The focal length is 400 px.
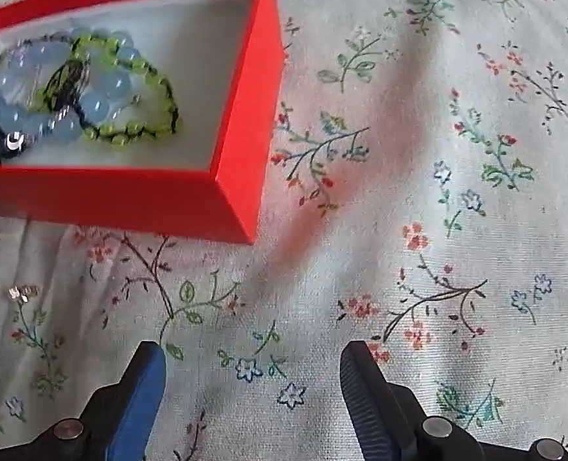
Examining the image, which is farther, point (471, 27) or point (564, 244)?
point (471, 27)

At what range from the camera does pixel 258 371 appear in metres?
0.13

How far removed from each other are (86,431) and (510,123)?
7.98 inches

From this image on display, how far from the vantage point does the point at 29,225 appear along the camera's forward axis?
15.7 cm

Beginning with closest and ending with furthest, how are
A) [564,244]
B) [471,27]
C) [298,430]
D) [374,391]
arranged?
[374,391]
[298,430]
[564,244]
[471,27]

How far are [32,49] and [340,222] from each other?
0.482ft

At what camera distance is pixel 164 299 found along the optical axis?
14.1 centimetres

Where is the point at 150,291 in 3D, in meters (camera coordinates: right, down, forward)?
(-0.049, 0.022, 0.142)

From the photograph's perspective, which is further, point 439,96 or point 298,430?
point 439,96

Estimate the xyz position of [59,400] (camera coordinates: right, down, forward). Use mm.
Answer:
(-86, 66, 128)

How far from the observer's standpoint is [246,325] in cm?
13.7

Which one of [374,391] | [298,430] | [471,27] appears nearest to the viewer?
[374,391]

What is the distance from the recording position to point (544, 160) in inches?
6.27

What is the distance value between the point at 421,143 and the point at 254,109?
0.07 metres

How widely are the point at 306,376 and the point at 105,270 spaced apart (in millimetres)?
86

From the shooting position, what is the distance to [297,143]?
16.5 centimetres

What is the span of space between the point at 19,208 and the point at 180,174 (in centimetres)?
9.9

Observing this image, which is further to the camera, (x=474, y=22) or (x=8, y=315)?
(x=474, y=22)

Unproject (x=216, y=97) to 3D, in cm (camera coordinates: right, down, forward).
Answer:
(-2.0, -4.1, 11.7)

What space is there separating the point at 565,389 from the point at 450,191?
9.7cm

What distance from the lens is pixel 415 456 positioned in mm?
70

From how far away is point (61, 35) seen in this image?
134 millimetres

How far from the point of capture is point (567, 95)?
17.4cm
